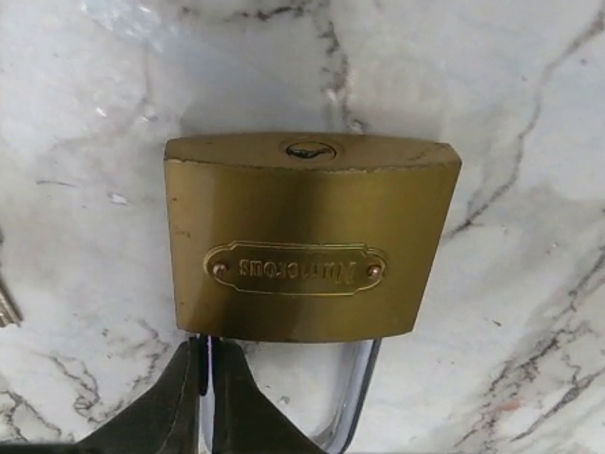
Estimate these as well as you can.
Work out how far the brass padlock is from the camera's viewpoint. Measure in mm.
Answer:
101
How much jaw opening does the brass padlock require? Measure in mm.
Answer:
53
